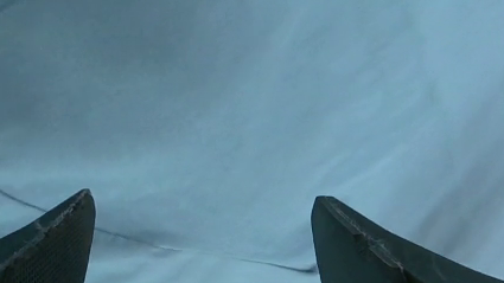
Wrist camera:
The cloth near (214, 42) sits 0.075 meters from the gripper's fingertips.
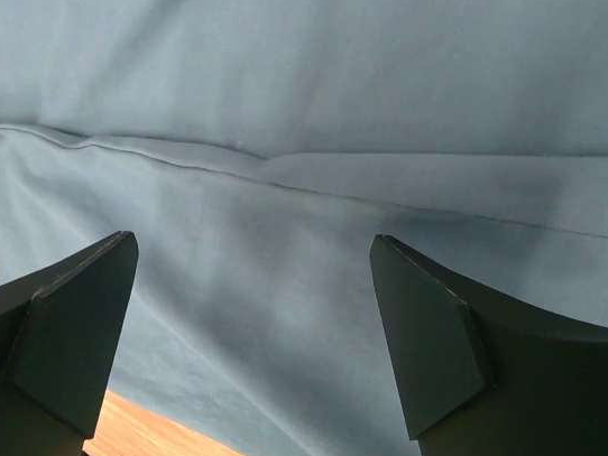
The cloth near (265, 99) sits 0.061 meters from the gripper's fingertips.
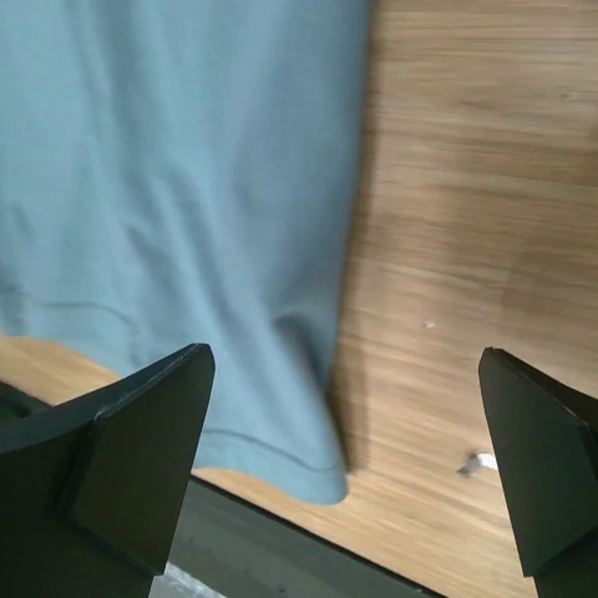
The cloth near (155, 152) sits 0.119 meters from the gripper's fingertips.
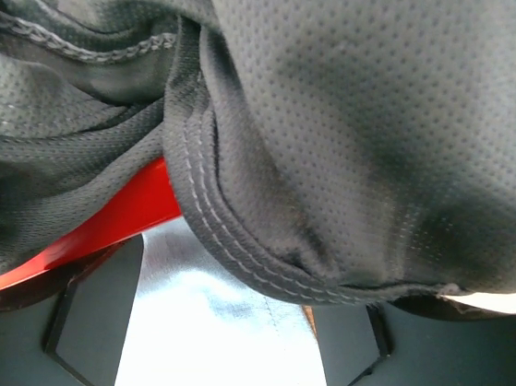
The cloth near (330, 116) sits 0.104 meters from the gripper's fingertips.
